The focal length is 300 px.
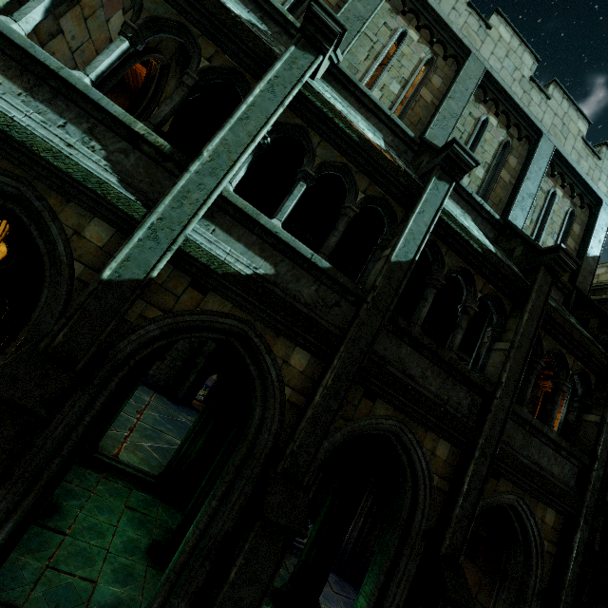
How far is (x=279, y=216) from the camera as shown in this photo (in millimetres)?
4926

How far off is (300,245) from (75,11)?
515 cm

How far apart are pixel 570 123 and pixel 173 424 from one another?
63.2 ft

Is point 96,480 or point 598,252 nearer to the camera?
point 96,480

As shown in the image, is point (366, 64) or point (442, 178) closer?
point (442, 178)

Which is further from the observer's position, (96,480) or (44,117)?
(96,480)

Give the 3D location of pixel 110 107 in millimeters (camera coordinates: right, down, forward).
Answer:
(-2484, -2521, 3906)

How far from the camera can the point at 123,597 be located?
5008 mm

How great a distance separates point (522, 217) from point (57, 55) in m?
10.7

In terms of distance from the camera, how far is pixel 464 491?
517 cm

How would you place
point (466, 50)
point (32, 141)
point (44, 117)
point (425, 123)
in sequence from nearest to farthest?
point (32, 141) < point (44, 117) < point (425, 123) < point (466, 50)

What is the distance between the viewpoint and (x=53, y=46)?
4828mm

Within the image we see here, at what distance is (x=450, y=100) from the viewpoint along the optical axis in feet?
25.7

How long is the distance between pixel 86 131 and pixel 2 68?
1071 mm

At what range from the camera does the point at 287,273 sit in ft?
15.4

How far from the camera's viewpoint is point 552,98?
943cm

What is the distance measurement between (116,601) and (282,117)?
8.31 m

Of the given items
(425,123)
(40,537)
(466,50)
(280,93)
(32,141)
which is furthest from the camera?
(466,50)

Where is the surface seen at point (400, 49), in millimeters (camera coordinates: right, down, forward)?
(2425, -6390, 7645)

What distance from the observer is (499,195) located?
27.9 feet

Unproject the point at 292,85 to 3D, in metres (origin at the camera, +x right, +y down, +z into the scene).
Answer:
(-0.19, -3.41, 4.75)

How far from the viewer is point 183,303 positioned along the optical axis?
4.16 metres

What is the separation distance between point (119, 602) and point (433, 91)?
495 inches
